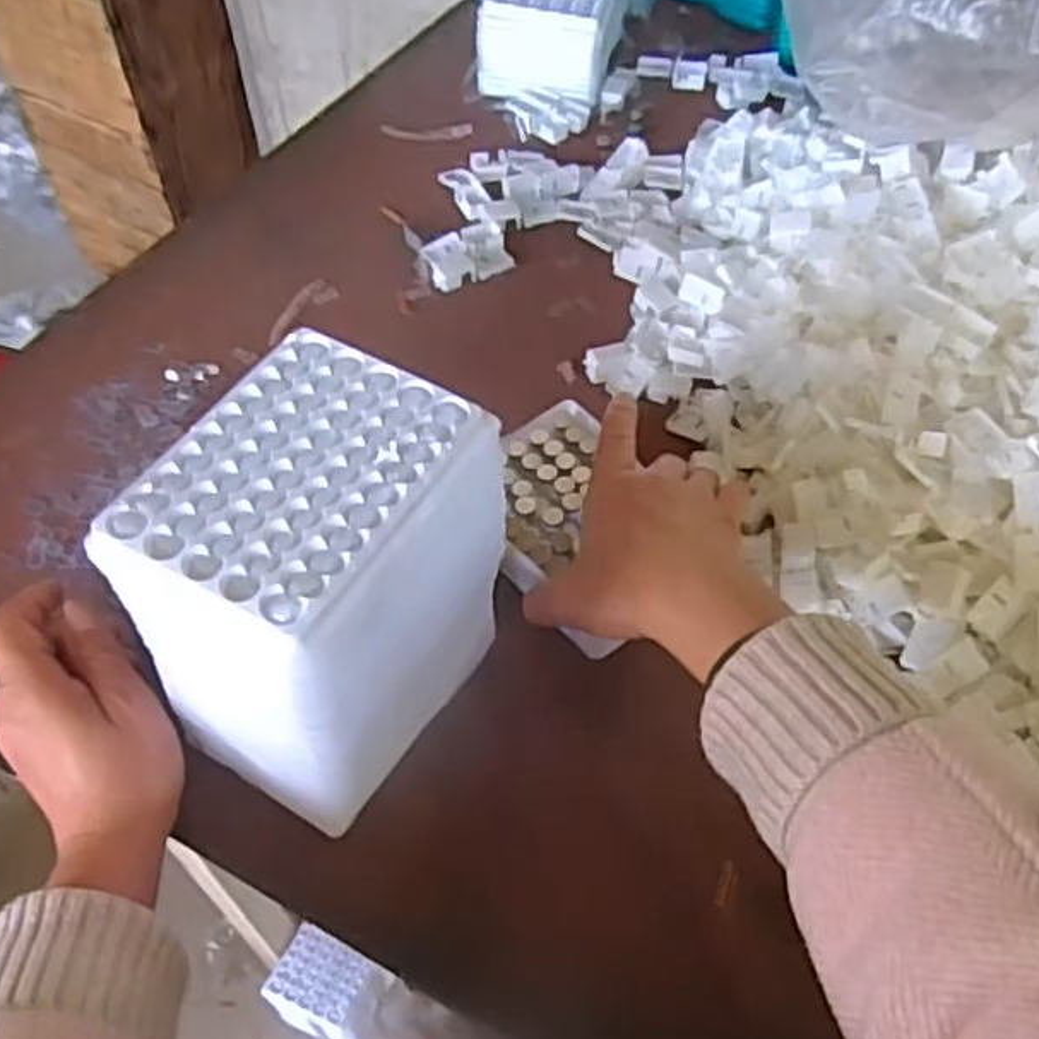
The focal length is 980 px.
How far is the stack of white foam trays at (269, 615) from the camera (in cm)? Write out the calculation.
Edge pixels: (470, 401), (195, 746)
Real span ≈ 18.8 cm
Apparent span = √((470 − 195)² + (746 − 401)²) = 441 px
Distance from the camera = focal length × real span / apparent span = 980 × 18.8 / 441 = 41.8 cm
